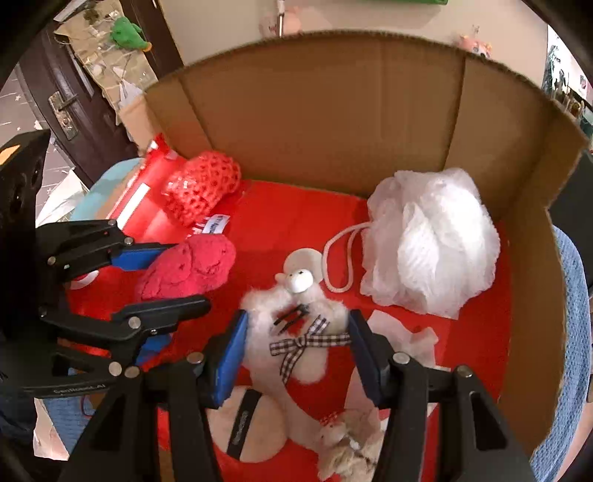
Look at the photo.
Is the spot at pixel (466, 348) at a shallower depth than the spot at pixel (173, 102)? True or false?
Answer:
True
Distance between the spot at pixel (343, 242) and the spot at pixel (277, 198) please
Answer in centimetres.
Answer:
approx 8.0cm
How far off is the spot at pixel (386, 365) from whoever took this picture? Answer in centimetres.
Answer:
Estimated at 7.6cm.
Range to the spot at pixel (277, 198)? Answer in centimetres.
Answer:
Approximately 21.1cm.
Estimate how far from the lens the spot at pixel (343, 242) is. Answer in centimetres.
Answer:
Roughly 17.4cm from the viewpoint.
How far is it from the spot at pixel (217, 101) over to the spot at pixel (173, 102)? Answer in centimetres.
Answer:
Just about 5.8cm.
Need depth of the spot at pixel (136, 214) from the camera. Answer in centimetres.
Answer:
17.9cm from the camera.
